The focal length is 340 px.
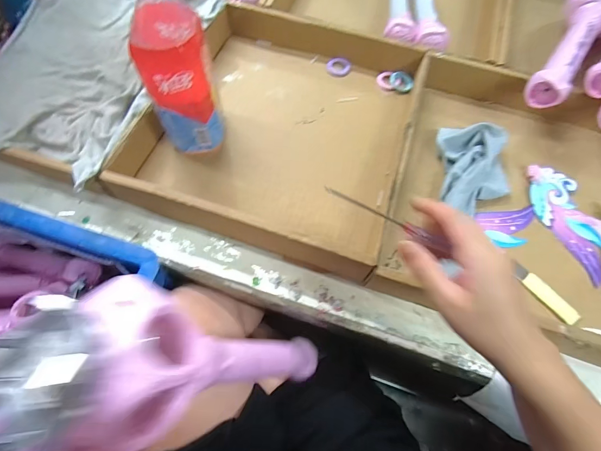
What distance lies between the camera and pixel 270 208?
1.449 feet

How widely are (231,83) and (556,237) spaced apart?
514 mm

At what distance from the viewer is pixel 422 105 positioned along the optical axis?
0.529m

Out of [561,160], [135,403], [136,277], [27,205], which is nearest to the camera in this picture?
[135,403]

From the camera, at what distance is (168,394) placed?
0.682ft

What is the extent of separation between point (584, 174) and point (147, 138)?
2.038 ft

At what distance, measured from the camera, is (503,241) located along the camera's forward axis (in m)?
0.441

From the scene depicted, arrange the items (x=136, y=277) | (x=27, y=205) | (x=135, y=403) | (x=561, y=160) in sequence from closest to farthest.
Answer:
1. (x=135, y=403)
2. (x=136, y=277)
3. (x=27, y=205)
4. (x=561, y=160)

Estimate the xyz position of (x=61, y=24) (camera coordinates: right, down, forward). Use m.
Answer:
(-0.349, -0.292, 0.479)

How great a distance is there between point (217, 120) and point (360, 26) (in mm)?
328

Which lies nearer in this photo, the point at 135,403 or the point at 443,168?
the point at 135,403

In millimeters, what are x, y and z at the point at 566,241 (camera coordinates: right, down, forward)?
(350, 21, 446)

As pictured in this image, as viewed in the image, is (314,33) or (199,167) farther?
(314,33)

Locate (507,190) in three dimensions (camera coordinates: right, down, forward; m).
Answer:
(0.285, -0.048, 0.465)

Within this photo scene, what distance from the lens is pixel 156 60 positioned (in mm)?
341

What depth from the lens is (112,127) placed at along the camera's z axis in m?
0.437

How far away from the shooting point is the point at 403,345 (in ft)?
1.287

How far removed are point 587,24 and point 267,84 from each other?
0.501 metres

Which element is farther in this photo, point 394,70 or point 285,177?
point 394,70

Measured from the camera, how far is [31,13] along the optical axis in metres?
0.472

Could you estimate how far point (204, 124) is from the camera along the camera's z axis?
1.403 feet

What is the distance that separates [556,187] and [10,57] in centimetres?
77.5

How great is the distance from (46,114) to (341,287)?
0.437m
